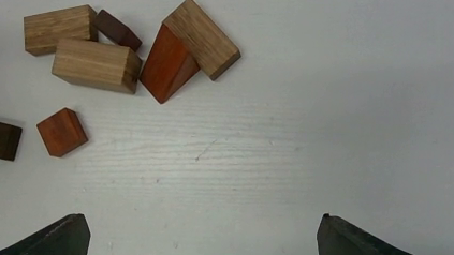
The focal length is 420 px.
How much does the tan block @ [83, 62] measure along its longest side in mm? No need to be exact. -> 64 millimetres
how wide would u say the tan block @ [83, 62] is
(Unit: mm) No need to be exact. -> 34 millimetres
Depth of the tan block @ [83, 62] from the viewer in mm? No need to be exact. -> 316 millimetres
